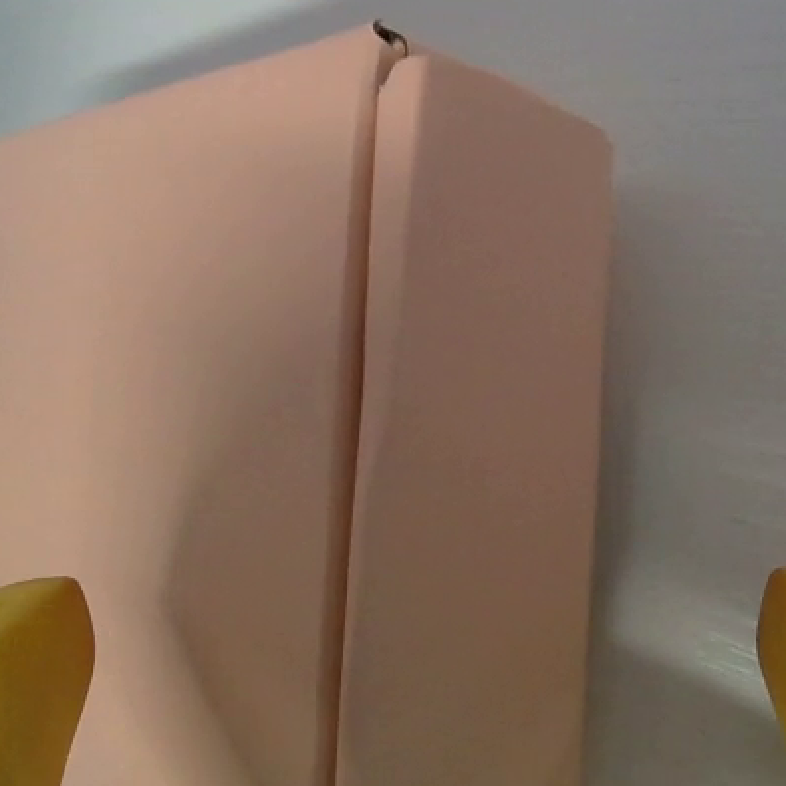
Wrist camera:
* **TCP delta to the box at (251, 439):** 0.020 m to the left, 0.022 m up, 0.004 m forward.
